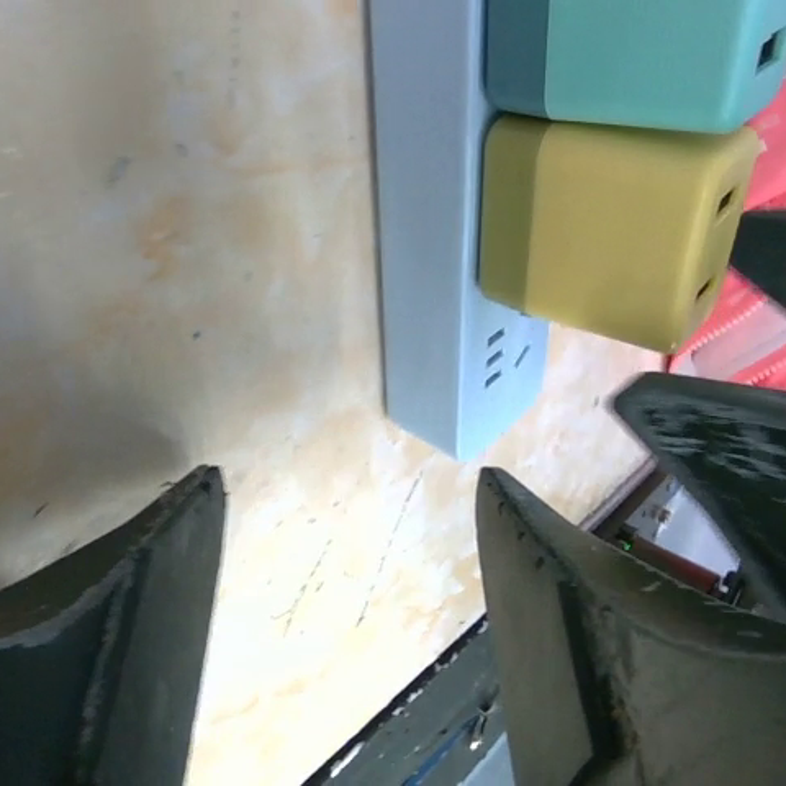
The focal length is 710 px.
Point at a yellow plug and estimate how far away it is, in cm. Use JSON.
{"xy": [609, 197], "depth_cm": 12.7}
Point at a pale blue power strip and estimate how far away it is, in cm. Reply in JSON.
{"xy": [465, 344], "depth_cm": 16.8}
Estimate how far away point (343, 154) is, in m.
0.154
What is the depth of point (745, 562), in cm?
13.1
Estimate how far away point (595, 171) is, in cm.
12.7
